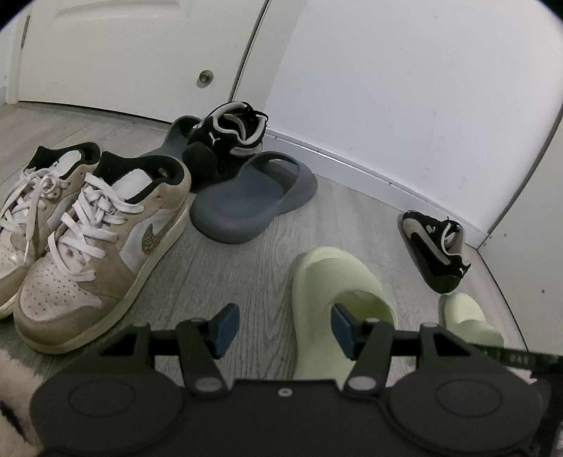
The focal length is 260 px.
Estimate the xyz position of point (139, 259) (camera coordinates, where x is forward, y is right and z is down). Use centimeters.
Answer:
(19.2, -12.3, 1.3)

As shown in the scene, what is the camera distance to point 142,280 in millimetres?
204

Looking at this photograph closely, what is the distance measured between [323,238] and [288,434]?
1.184 feet

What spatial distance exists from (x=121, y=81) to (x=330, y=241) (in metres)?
0.603

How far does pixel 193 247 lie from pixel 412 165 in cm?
51.1

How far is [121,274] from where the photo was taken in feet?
0.559

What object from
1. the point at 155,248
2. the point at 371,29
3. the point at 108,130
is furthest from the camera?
the point at 108,130

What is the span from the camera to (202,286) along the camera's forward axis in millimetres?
262

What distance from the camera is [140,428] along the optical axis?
0.127 ft

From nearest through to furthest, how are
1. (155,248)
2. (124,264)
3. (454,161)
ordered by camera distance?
(124,264) < (155,248) < (454,161)

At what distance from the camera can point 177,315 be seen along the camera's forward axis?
8.91 inches

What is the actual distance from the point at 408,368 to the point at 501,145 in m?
0.607

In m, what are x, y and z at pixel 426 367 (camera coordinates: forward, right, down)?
(0.061, 0.039, 0.035)

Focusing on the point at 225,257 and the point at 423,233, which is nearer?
the point at 225,257

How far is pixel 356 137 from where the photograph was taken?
52.5 centimetres

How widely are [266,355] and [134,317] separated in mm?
128

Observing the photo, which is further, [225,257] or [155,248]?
[225,257]

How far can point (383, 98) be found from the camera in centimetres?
46.4

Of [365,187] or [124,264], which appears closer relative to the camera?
[124,264]

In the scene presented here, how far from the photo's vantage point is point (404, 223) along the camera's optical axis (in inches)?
20.46

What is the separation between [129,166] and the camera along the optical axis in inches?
8.36

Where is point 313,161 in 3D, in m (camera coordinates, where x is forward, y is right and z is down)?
(0.547, 0.051, -0.176)

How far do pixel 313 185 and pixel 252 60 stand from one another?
0.962 feet
